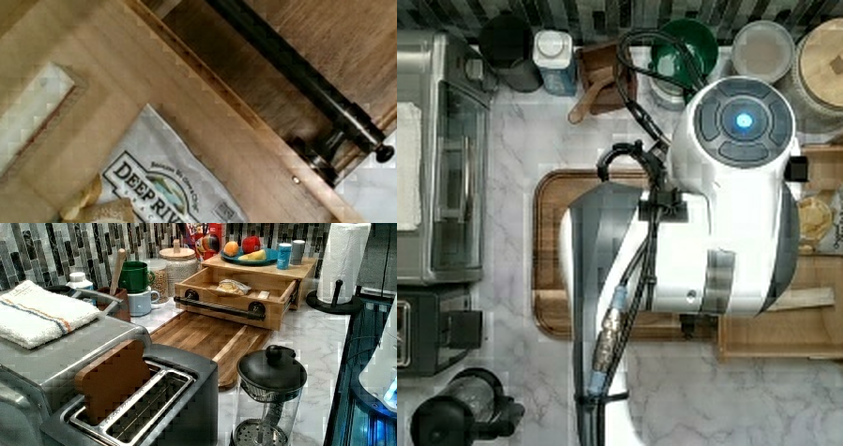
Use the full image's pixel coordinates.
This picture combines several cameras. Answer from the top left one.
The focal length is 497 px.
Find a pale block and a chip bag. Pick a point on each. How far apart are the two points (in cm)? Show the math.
Pale block: at (20, 126), depth ≈ 41.6 cm
Chip bag: at (150, 209), depth ≈ 40.0 cm
Difference in the image plane ≈ 13.0 cm
Depth difference = 41.6 − 40.0 = 1.6 cm
Distance = √(difference in the image plane² + depth difference²) = √(13.0² + 1.6²) = 13.1 cm
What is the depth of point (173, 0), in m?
0.474
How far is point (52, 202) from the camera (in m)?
0.436
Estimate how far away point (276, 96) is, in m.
0.456
